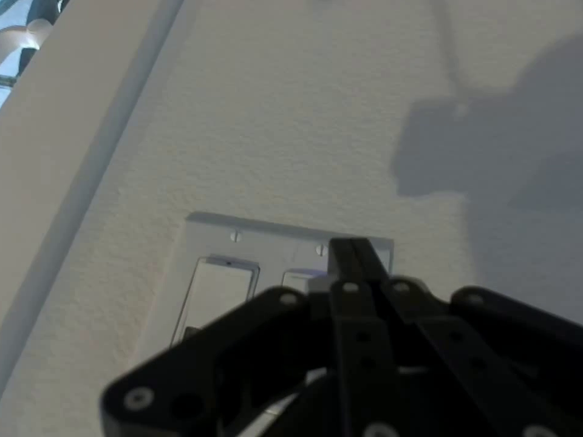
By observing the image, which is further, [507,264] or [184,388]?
[507,264]

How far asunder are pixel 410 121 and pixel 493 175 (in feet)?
0.191

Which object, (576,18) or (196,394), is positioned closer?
(196,394)

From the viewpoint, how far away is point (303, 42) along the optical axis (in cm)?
32.1

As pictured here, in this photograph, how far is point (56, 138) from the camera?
269 millimetres

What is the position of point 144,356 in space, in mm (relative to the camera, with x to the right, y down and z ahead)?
(-71, 66, 210)

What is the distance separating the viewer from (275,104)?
0.293 m

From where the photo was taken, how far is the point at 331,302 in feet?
0.398

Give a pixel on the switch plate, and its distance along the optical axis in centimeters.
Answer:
(270, 255), 23.3 centimeters

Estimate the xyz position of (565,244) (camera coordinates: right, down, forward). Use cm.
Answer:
(14.0, 1.4, 23.6)

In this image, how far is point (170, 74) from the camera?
310 millimetres

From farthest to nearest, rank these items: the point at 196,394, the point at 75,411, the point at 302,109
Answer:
1. the point at 302,109
2. the point at 75,411
3. the point at 196,394

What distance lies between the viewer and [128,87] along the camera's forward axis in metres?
0.295

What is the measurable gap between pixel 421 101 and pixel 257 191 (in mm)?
122

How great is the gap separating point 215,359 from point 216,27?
298 mm

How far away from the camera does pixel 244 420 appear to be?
106 millimetres

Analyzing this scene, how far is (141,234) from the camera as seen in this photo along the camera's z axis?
0.813 ft

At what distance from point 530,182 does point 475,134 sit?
0.139 ft
